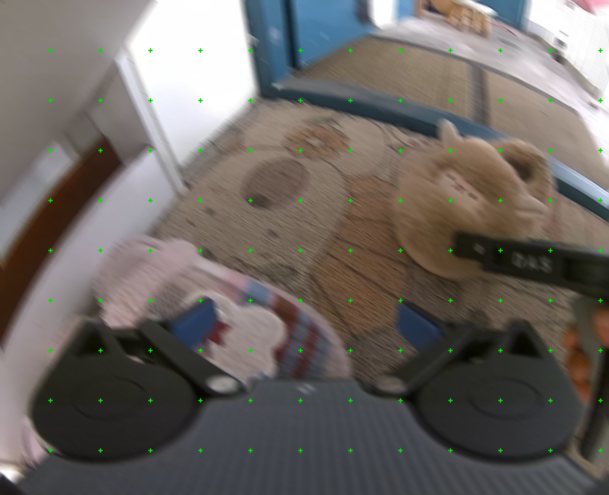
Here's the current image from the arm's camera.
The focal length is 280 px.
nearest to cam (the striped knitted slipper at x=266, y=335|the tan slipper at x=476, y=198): The striped knitted slipper.
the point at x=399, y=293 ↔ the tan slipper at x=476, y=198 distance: 10.9 cm.
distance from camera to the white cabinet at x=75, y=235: 20.9 cm.
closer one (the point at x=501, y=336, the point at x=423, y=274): The point at x=501, y=336.
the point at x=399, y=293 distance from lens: 24.4 cm.
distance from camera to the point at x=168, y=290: 16.4 cm.
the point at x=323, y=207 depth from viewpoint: 30.6 cm.
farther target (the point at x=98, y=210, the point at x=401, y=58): The point at x=401, y=58.
